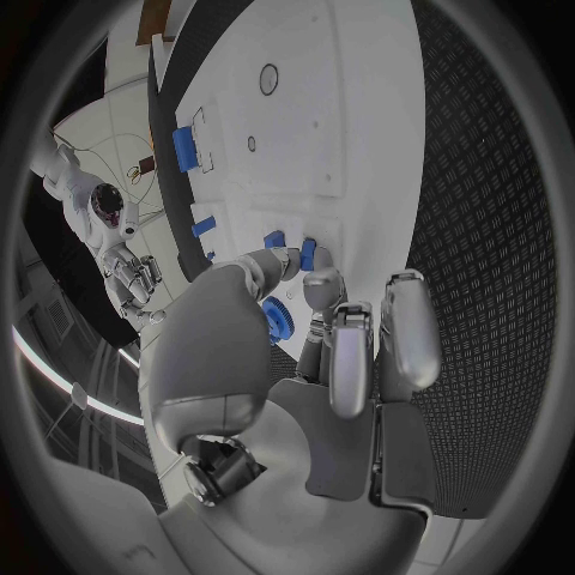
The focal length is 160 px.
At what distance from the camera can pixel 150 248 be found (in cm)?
125.7

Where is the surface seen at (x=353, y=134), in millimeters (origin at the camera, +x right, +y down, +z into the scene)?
(38, -74, 75)

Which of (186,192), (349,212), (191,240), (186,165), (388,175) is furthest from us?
(191,240)

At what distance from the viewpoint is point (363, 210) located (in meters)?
0.094

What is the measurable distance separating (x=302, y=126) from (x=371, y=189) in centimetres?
5.8

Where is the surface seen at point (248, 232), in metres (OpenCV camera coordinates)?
(-0.053, -0.057, 0.194)

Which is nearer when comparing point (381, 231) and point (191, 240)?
point (381, 231)

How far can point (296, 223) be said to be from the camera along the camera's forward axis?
0.435 ft

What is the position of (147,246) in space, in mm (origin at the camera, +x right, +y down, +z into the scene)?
(-1436, -350, 1225)

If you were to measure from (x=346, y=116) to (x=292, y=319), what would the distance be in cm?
19.5

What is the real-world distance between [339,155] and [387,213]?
41mm

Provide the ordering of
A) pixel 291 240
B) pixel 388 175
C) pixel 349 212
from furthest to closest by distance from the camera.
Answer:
pixel 291 240, pixel 349 212, pixel 388 175

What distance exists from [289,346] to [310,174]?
22.2 centimetres

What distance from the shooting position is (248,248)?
212 millimetres

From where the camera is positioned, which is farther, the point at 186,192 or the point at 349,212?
the point at 186,192

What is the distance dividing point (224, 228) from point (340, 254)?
6.99 inches

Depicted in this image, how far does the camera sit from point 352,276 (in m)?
0.124

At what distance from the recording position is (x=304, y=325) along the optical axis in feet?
0.696

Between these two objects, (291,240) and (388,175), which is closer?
(388,175)

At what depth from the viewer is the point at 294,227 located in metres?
0.136

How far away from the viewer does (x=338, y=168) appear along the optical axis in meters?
0.088

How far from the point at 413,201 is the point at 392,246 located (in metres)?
0.027

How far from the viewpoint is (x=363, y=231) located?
101mm
